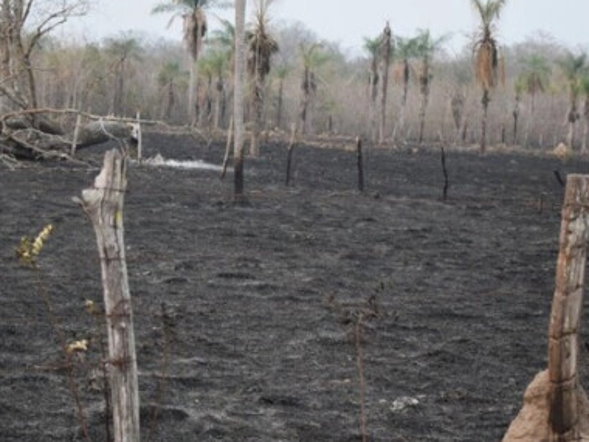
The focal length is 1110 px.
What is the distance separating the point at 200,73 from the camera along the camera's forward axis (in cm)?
7414

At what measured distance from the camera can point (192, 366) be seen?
8.41 metres

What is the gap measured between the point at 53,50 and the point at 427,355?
5602 centimetres

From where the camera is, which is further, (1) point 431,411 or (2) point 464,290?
(2) point 464,290

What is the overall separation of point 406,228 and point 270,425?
1086cm

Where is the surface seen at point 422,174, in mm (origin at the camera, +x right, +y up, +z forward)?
(3740, 1361, 32559)

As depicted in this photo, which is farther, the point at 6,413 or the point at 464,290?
the point at 464,290

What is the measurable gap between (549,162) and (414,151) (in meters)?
6.80

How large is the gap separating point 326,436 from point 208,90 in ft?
214

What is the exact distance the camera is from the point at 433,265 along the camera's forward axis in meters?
14.0

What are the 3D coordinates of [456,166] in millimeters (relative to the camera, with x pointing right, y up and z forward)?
(5644, 1892, 38830)

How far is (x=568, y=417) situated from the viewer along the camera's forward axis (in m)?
5.69

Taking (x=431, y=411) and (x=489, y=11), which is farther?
(x=489, y=11)

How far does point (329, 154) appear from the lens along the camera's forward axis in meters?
43.1

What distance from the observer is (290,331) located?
32.0ft

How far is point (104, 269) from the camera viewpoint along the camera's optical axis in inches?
164

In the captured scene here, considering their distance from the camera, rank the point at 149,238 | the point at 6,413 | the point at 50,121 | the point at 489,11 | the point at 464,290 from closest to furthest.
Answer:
the point at 6,413 < the point at 464,290 < the point at 149,238 < the point at 50,121 < the point at 489,11

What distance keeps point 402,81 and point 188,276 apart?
197 ft

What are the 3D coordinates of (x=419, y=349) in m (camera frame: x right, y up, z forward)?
(1.05, -1.08, 9.33)

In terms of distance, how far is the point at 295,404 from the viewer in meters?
7.61

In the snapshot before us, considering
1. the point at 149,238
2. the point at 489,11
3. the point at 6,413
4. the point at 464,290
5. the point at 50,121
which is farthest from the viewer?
the point at 489,11

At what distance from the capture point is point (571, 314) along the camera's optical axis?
5.68 meters

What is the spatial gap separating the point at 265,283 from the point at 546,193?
55.2 ft
